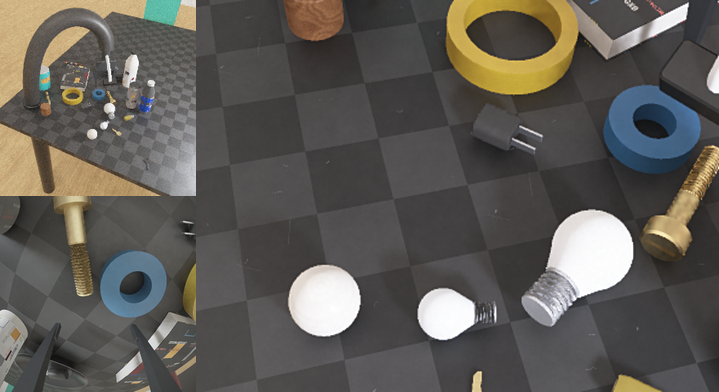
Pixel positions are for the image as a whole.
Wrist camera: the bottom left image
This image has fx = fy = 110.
Input: Tell me how far into the scene the plate at [73, 375] sits, measured from the camera. In inches, please. A rough figure will do.
Output: 8 inches
Input: Range to the charger at [58, 374]? In inches, please. A rough figure will do.
Output: 7 inches
Input: Find the depth of the book at [167, 346]. In inches, please. A rough figure will do.
Output: 5 inches
Input: Who is nearer to the camera, the point at [132, 291] or the bolt at [76, 238]?
Output: the bolt at [76, 238]
Input: Work out which of the point at [171, 316] and the point at [27, 344] is closer to the camera.
Output: the point at [171, 316]
Input: Distance of the point at [3, 332] from the lens? In inches, please. A rough figure will do.
Output: 4 inches
Input: The point at [158, 344] and the point at [42, 209]: which of them is farther from the lens?
Output: the point at [158, 344]
Input: How far into the scene is the point at [47, 295], counting from the camera? In inches, please. A rough figure will do.
Output: 5 inches
